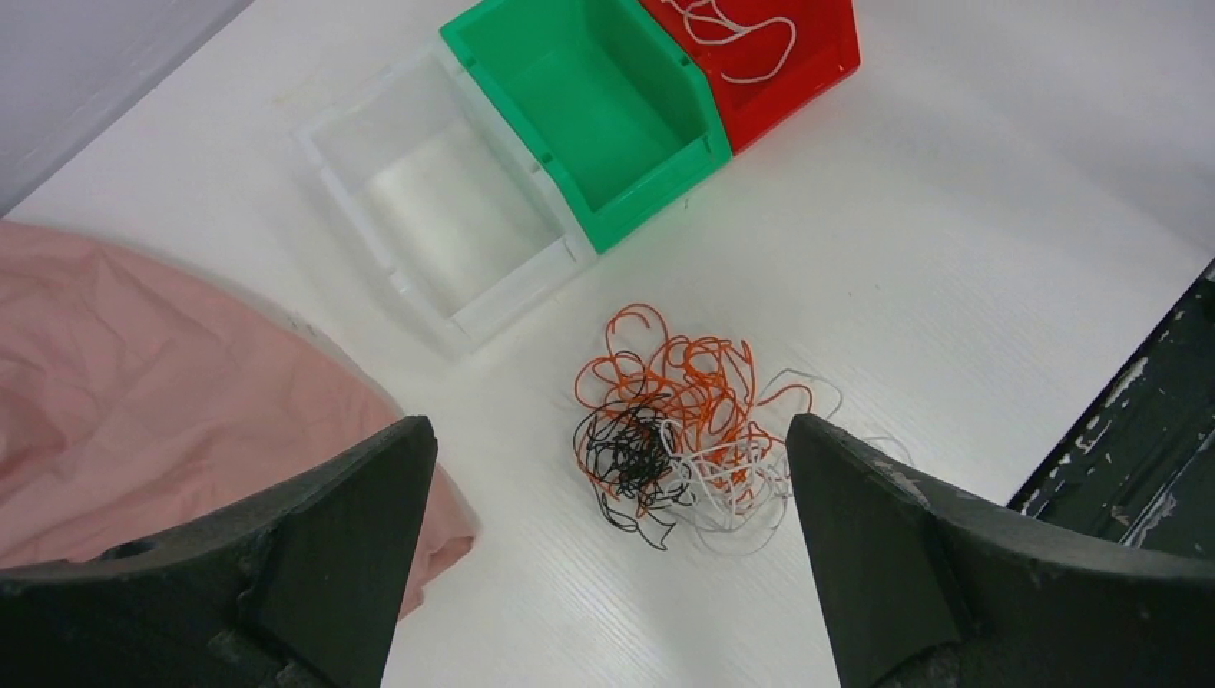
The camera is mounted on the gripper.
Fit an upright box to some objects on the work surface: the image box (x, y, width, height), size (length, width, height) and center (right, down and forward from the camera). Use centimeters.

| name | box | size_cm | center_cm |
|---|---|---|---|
| white plastic bin | [298, 43, 298, 310] | [18.0, 11.8, 7.6] | [-10.8, -9.6, 43.7] |

